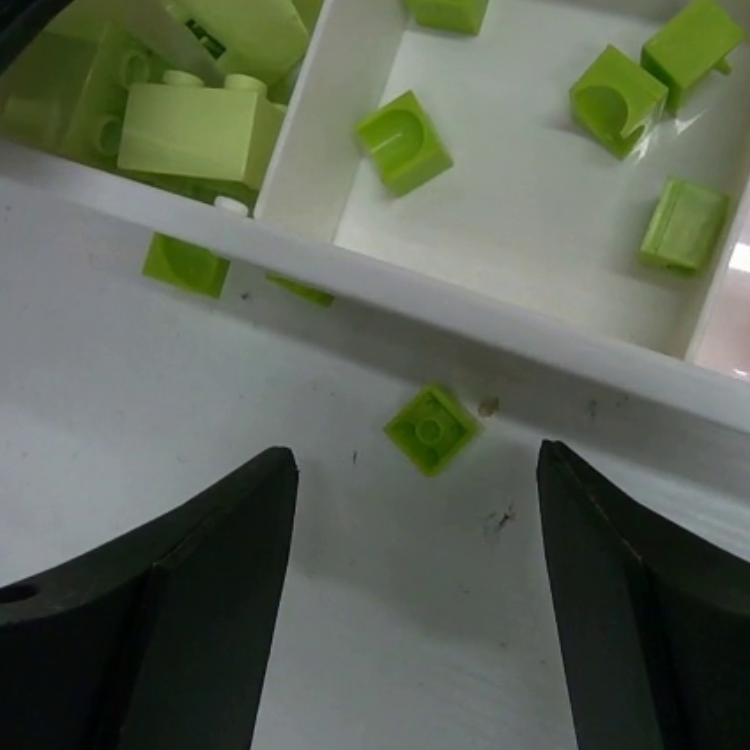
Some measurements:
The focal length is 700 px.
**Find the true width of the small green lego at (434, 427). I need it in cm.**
Approximately 1.7 centimeters.

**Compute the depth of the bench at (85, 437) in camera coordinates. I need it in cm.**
About 19.4 centimeters from the camera.

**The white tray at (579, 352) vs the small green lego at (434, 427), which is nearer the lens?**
The closer one is the white tray.

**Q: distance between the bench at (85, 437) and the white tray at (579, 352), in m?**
They're about 0.152 meters apart.

